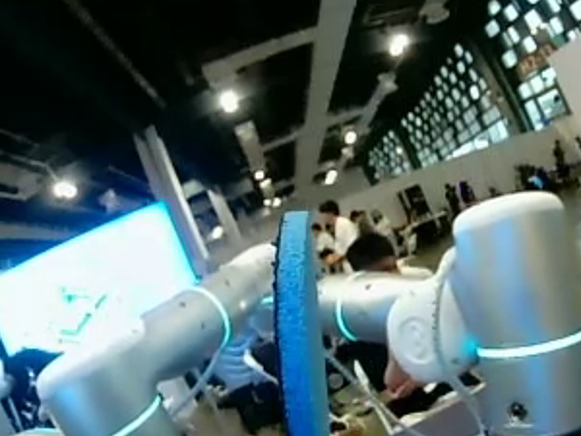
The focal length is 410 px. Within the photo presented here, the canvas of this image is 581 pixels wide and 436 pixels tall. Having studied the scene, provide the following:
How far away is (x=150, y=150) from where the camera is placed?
5.806 m

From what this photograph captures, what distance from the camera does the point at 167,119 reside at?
604.5 centimetres

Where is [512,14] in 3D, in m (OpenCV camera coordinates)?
(3.678, -3.831, 5.794)

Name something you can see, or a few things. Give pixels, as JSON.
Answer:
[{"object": "insole", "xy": [301, 338]}]

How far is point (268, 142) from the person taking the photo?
7161 millimetres

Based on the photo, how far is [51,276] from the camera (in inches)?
67.77

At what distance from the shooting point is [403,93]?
7350mm

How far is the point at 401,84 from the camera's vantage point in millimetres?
7360

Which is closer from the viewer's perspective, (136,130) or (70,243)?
(70,243)

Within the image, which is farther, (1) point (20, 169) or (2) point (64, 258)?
(1) point (20, 169)

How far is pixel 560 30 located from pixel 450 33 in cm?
212.1

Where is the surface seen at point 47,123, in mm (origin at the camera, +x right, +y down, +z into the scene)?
(-3229, -1443, 4706)

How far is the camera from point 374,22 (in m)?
5.872

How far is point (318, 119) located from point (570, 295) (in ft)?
23.125

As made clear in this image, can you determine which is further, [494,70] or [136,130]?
[494,70]

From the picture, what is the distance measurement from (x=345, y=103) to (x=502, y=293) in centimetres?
752.0

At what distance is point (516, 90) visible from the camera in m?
6.421

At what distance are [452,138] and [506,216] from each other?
7.559 meters
